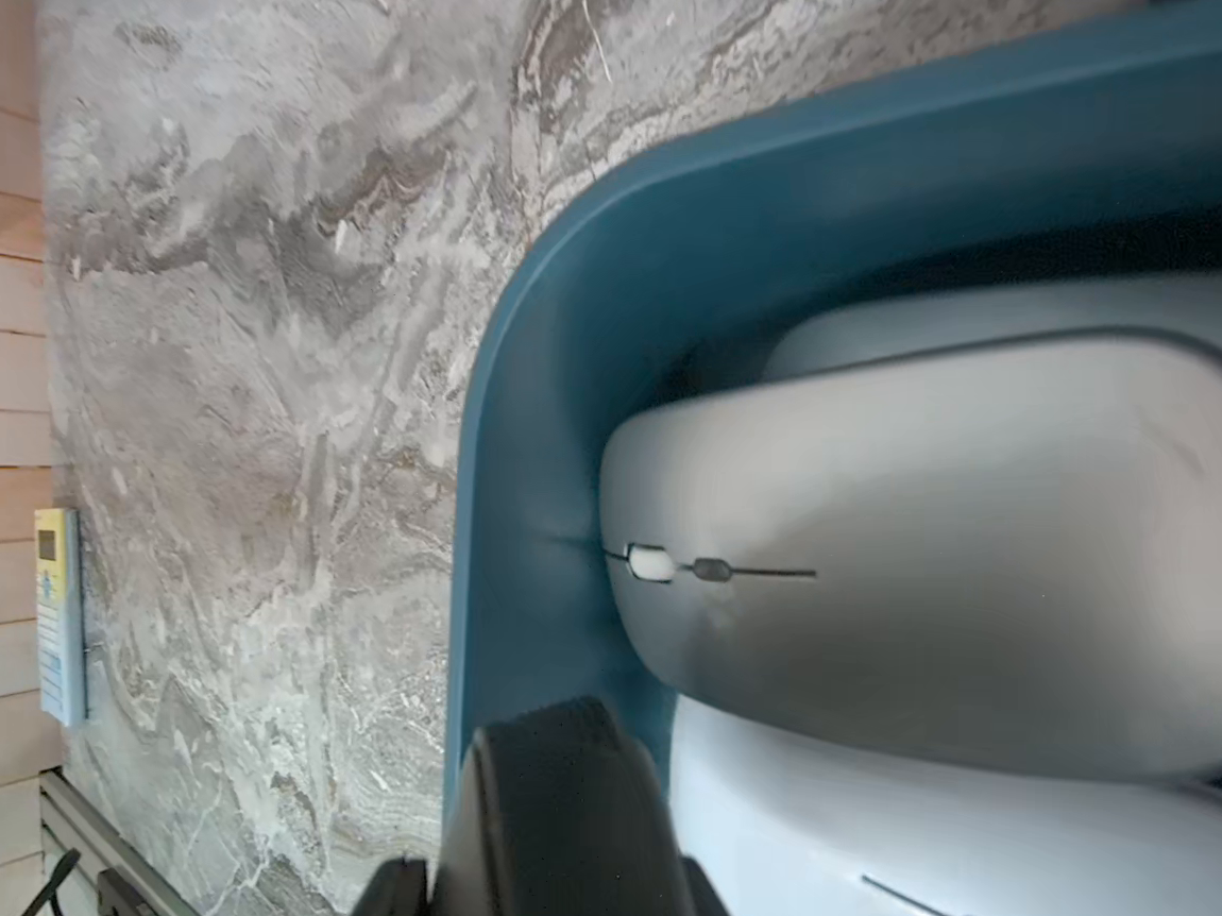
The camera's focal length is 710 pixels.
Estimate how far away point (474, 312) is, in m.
0.24
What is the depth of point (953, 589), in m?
0.10
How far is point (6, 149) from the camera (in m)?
0.66
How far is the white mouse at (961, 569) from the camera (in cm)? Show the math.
True size ≈ 5.4 cm
Endpoints: (953, 353), (970, 766)
Size in the image = √((970 - 953)² + (766 - 353)²) = 413 px
Depth = focal length × true size / size in the image = 710 × 5.4 / 413 = 9.3 cm
